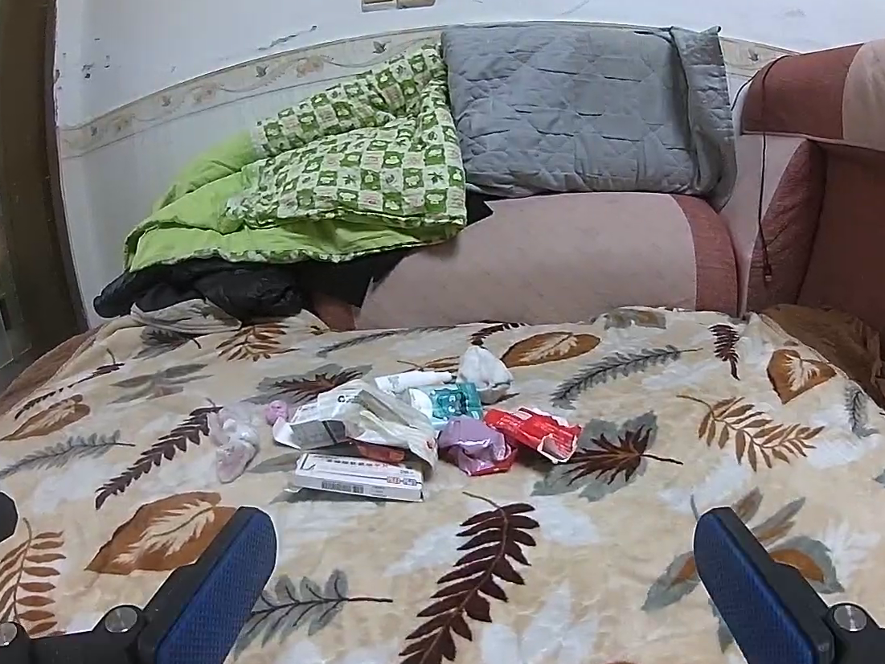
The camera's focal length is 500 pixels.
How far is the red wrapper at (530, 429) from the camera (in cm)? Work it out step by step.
Real size ≈ 9.4 cm
Endpoints: (486, 410), (576, 449)
Size in pixels = √((576 − 486)² + (449 − 410)²) = 98 px
Distance from the camera = focal length × real size / size in pixels = 500 × 9.4 / 98 = 48.0 cm
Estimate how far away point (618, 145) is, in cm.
88.1
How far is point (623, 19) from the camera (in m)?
0.903
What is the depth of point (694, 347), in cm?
68.4
